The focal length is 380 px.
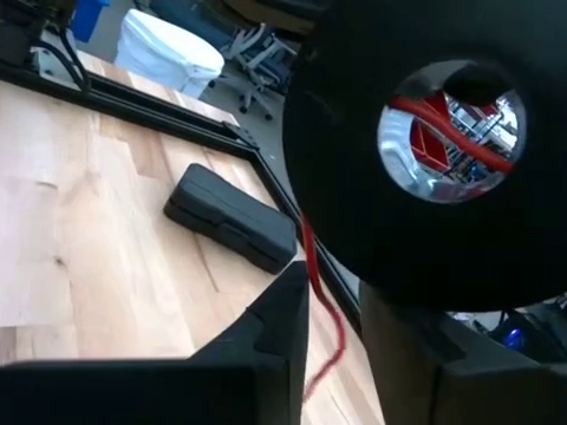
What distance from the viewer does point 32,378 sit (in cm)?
3.5

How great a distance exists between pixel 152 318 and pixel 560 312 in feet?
8.06

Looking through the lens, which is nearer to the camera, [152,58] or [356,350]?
[356,350]

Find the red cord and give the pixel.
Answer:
(321, 294)

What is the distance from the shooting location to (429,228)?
0.243 ft

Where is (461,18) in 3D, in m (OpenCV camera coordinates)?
(0.031, -0.034, 0.065)

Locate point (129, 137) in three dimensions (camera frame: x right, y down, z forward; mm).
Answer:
(-201, -98, 507)

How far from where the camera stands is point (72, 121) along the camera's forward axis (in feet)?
1.51

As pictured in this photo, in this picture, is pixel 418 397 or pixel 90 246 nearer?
pixel 418 397

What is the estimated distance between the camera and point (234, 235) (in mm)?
436

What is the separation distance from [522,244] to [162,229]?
379 mm

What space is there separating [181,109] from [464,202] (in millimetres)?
609

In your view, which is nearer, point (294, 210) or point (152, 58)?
point (294, 210)

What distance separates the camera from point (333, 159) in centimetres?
7.9

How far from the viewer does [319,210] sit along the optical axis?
0.270ft

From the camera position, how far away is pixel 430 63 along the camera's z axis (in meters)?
0.07

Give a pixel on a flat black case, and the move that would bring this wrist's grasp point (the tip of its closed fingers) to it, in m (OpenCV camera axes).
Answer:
[234, 218], offset (-0.070, -0.012, 0.323)

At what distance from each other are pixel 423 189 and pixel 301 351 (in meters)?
0.04

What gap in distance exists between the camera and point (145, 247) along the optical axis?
14.69 inches

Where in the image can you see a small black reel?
(475, 154)
